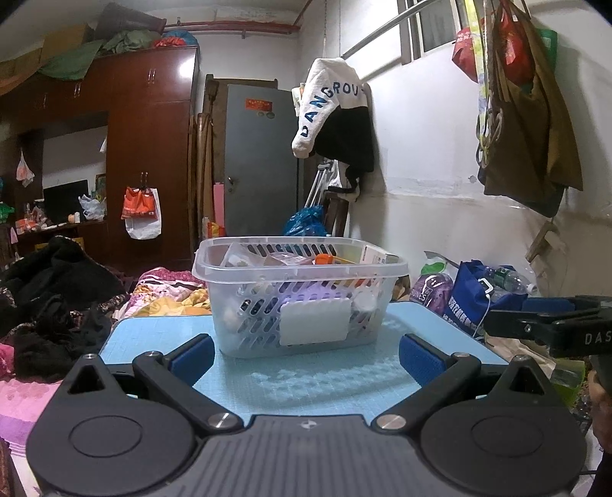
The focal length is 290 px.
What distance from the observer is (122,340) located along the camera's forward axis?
1.184ft

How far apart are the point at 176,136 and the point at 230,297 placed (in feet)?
7.72

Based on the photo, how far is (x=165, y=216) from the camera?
7.366ft

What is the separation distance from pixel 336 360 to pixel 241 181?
260.6 centimetres

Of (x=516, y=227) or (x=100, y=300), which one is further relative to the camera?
(x=100, y=300)

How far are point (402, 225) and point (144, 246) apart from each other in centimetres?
212.8

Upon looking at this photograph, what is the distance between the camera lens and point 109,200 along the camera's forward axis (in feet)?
6.66

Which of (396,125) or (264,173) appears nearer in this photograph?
(396,125)

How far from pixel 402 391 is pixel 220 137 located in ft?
9.35

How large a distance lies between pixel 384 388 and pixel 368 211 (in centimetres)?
139.6

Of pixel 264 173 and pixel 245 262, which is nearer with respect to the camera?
pixel 245 262

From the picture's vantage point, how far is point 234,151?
256.0 centimetres

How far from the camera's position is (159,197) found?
2.18 m

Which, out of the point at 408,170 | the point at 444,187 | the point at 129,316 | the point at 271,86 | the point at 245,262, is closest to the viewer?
the point at 245,262

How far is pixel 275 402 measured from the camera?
285 millimetres

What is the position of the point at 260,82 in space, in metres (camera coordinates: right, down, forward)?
(-0.494, -2.051, 2.575)

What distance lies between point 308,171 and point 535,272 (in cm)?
248.5

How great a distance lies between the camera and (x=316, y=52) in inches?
80.90

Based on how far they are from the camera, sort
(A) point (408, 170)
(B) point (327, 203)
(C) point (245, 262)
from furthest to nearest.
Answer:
(B) point (327, 203) > (A) point (408, 170) > (C) point (245, 262)

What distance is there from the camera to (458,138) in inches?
35.47

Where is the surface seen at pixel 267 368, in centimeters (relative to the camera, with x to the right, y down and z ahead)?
(-4.9, 12.3, 34.6)

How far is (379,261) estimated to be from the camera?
0.42 m

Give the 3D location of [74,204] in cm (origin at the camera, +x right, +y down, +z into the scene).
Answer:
(-226.6, -65.8, 205.0)
